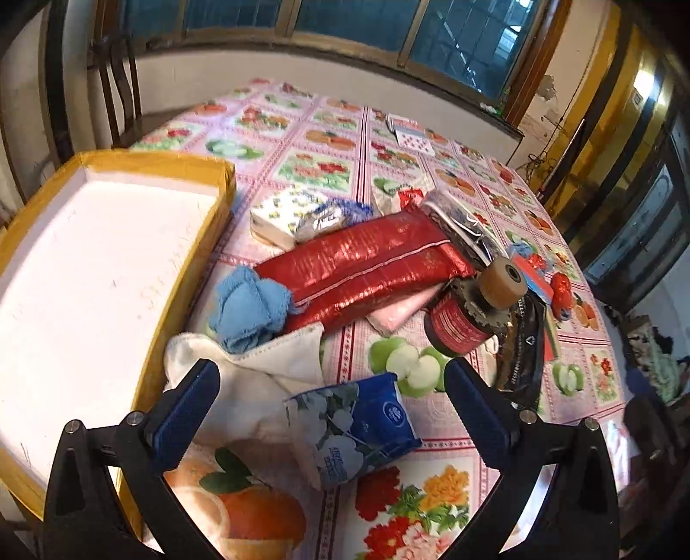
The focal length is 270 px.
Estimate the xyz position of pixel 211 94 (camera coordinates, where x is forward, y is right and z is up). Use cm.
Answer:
(106.6, -72.0, 102.9)

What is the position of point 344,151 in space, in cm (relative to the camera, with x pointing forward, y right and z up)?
(39.7, 0.1, 20.7)

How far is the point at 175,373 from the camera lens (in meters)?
0.116

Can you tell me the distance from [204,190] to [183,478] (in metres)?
0.257

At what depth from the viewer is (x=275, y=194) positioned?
0.805 feet

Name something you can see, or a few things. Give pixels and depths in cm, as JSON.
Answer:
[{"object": "blue knitted cloth", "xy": [252, 307], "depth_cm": 14.0}, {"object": "long red foil pouch", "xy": [366, 266], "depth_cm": 18.5}, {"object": "brown roller", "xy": [503, 281], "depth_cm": 15.1}, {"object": "red can", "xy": [457, 328], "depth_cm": 19.0}, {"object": "cream cloth", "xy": [258, 375], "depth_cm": 14.4}, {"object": "pink packet", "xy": [399, 312], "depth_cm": 19.4}]

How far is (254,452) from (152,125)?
4.588 ft

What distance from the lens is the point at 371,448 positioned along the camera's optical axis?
12.4 cm

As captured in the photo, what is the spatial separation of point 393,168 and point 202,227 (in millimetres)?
332

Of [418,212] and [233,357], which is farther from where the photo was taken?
[418,212]

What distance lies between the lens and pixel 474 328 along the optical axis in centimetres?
17.9

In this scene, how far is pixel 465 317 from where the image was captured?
18.1cm

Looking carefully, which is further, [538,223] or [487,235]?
[538,223]

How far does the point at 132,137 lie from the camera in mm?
760

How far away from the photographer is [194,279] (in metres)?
0.169

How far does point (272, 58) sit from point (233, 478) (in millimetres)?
1515

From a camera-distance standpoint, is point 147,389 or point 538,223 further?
point 538,223

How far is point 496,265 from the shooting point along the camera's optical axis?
158 mm
